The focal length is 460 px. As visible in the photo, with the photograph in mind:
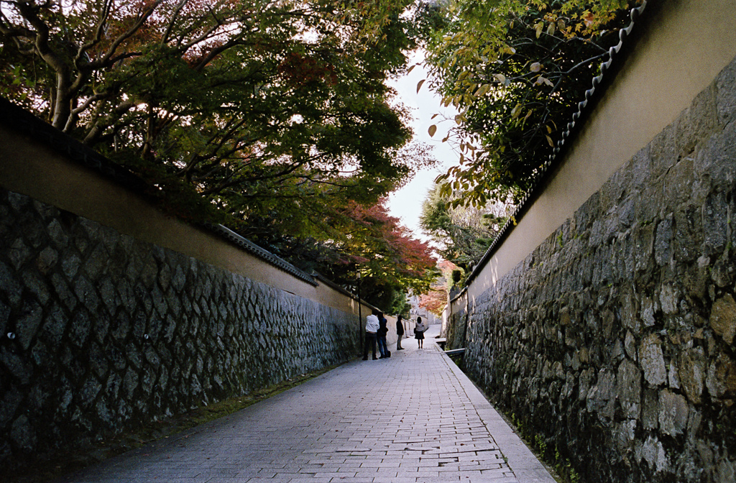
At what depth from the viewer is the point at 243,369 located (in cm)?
936

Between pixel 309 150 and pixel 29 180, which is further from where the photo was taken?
pixel 309 150

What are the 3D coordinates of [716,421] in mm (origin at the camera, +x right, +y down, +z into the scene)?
(1844, 953, 2439)

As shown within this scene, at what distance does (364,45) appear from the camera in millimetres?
6434

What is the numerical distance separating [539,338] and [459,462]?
8.15 ft

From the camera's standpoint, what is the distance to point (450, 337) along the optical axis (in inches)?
1095

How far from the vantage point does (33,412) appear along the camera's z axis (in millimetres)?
4215

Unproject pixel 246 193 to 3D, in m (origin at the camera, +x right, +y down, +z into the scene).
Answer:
(-2.82, -1.11, 10.66)

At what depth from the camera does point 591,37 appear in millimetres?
6000

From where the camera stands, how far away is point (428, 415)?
6539 millimetres

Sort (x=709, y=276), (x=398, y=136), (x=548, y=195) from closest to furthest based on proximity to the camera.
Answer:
(x=709, y=276)
(x=548, y=195)
(x=398, y=136)

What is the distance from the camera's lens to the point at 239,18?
663 centimetres

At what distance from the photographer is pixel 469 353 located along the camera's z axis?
15.5m

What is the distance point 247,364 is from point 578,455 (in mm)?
7012

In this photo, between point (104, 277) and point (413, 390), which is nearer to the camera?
point (104, 277)

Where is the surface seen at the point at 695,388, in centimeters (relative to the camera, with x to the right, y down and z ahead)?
(189, 85, 266)

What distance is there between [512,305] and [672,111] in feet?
18.5

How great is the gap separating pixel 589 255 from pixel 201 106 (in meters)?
5.24

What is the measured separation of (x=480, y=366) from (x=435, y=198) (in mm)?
15794

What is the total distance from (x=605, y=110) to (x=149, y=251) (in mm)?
6043

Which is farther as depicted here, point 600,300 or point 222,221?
point 222,221

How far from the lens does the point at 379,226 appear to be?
51.7ft

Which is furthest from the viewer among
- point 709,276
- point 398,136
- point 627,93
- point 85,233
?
point 398,136
